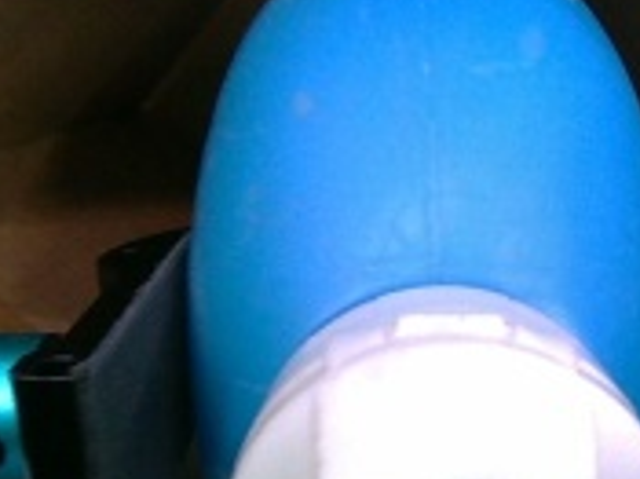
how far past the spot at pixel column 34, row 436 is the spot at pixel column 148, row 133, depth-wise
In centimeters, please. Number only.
14.9
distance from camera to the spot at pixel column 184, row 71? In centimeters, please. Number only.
22.8
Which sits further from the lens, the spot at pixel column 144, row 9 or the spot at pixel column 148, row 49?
spot at pixel column 148, row 49
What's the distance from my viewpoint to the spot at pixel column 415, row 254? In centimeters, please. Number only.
7.5
